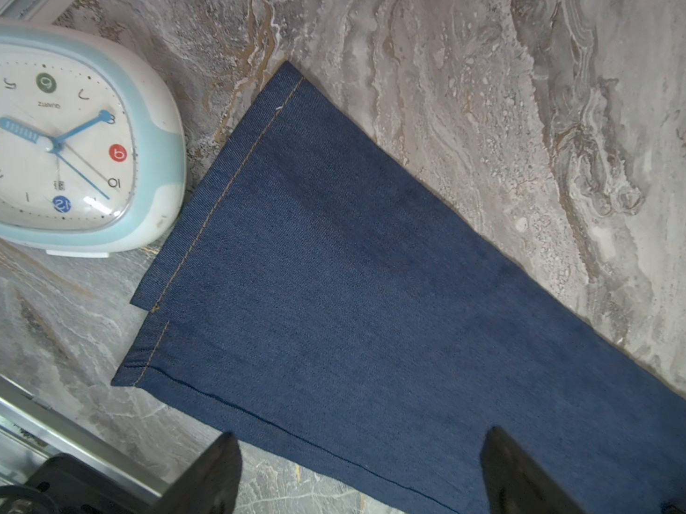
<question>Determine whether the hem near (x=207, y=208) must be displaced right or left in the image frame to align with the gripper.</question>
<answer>right</answer>
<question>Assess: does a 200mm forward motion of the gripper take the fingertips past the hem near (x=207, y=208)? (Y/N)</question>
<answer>Y.</answer>
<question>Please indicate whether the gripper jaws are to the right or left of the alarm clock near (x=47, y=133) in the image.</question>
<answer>right</answer>
